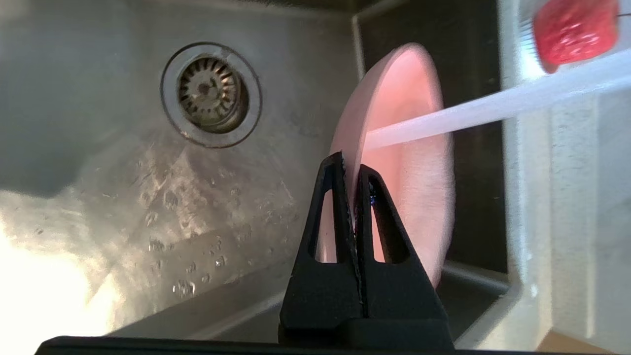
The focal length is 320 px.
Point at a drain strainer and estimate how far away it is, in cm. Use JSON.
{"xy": [211, 91], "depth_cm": 37.2}
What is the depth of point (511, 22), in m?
0.35
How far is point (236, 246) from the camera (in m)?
0.39
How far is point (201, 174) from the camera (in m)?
0.37
